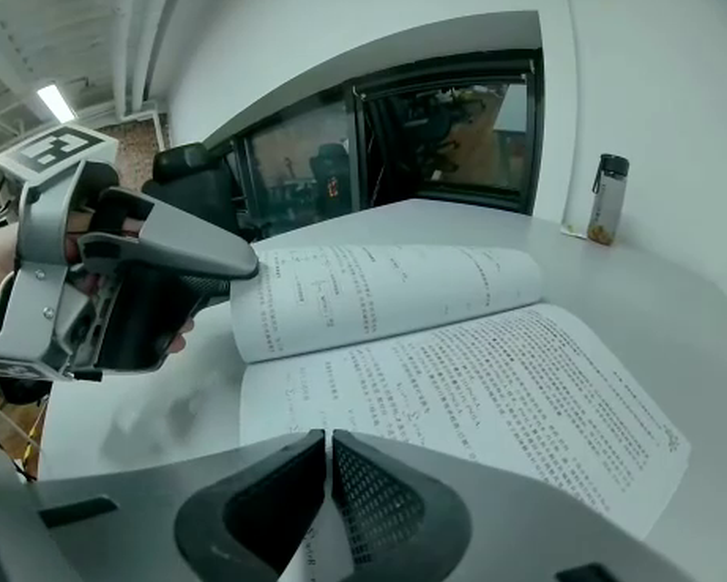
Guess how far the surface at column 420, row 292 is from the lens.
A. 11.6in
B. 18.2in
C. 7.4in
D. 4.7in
C

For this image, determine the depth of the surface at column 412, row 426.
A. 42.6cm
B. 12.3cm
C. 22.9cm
B

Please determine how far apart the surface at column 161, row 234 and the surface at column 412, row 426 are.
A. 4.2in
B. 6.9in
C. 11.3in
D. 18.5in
B

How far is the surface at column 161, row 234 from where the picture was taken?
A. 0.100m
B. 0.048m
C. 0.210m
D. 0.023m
A

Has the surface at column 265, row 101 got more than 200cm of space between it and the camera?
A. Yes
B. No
B

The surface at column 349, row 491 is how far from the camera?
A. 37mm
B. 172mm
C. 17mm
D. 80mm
D

